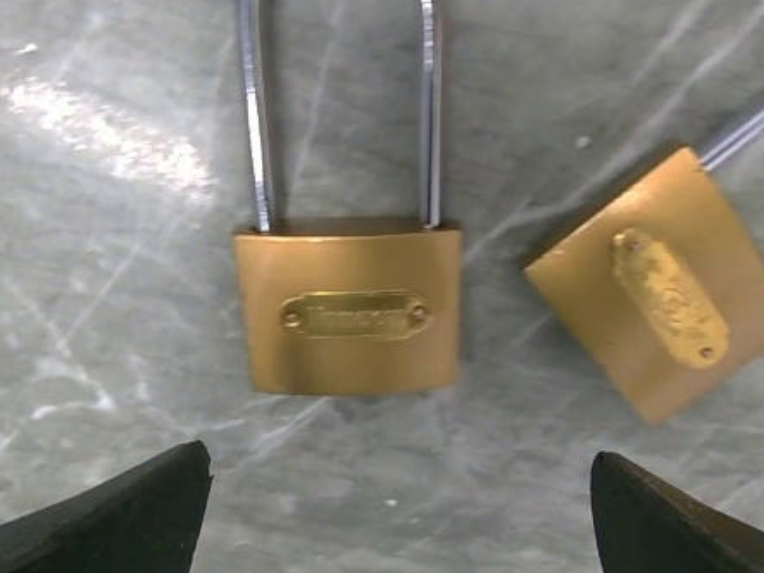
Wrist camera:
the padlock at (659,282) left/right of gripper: right
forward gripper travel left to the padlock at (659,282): 51 millimeters
